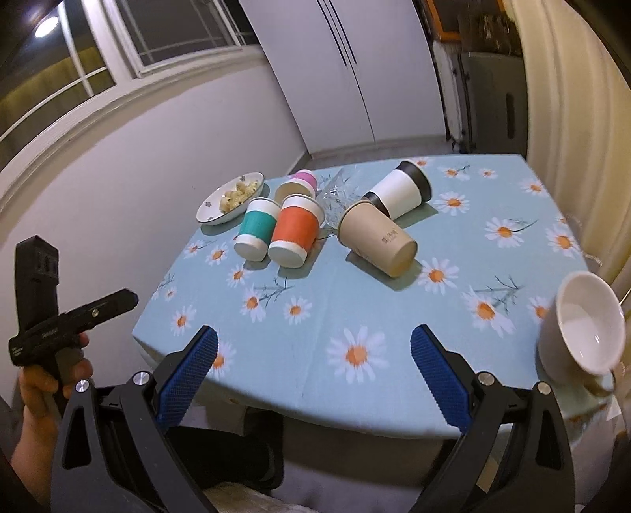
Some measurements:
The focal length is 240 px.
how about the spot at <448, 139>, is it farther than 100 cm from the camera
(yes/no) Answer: Yes.
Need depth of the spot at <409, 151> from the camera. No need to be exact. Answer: About 134 cm.
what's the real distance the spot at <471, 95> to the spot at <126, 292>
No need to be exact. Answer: About 127 cm.
